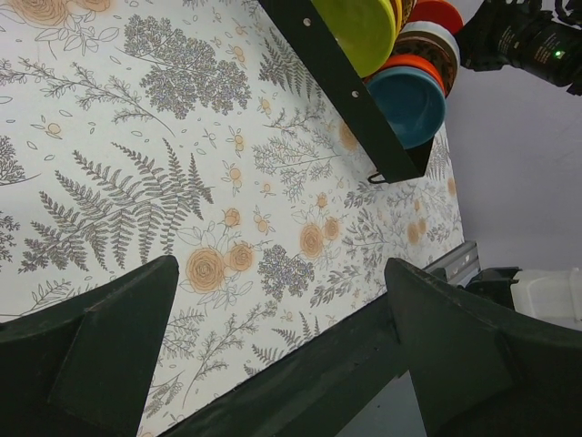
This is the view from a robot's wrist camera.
<question>Range to pixel (416, 343)? A rough figure will do.</question>
<answer>116 mm</answer>
<question>Which is further into the scene, pixel (22, 413) or pixel (406, 405)?</question>
<answer>Pixel (406, 405)</answer>
<question>How far from the camera would you say pixel (387, 32) is? A rough figure will do.</question>
<answer>383 mm</answer>
<question>Between pixel (406, 405) and pixel (416, 343), how far is it? A rough figure will do.</question>
<answer>506 mm</answer>
<question>Which object, pixel (160, 267) or pixel (379, 267), has more distance to the camera?</question>
<answer>Pixel (379, 267)</answer>
<question>How far is it from pixel (261, 73) over to pixel (22, 413)? A rough figure will do.</question>
<answer>383 mm</answer>
<question>Give me the depth of pixel (261, 73). A rough figure will do.</question>
<answer>392 mm</answer>
<question>Say how far pixel (160, 267) is from pixel (379, 267). A rough figure will do.</question>
<answer>434 mm</answer>
